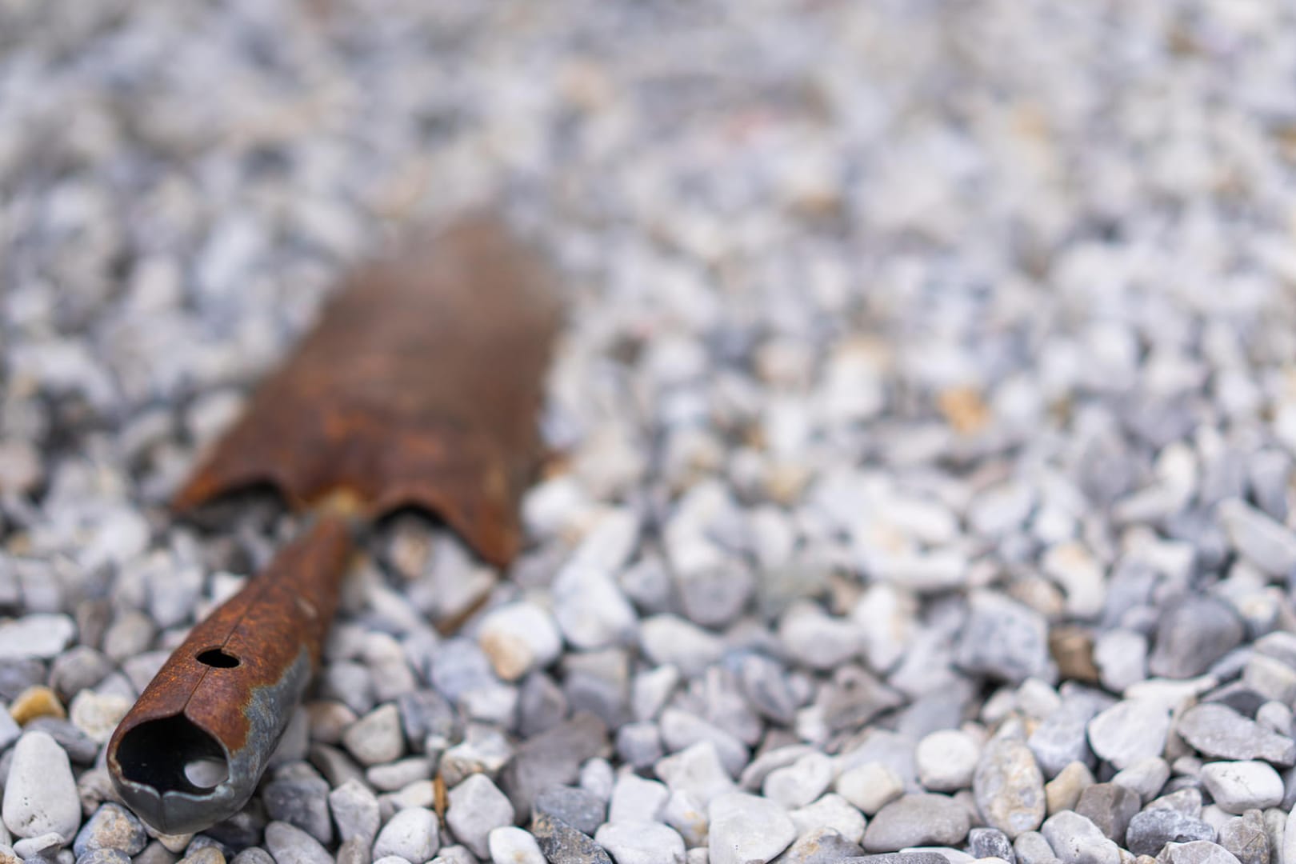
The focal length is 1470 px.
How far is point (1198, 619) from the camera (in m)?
0.313
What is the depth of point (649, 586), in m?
0.344
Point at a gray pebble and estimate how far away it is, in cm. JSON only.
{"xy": [552, 758], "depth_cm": 30.7}
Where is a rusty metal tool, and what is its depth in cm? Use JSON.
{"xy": [346, 466], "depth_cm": 34.9}
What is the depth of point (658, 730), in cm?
31.7
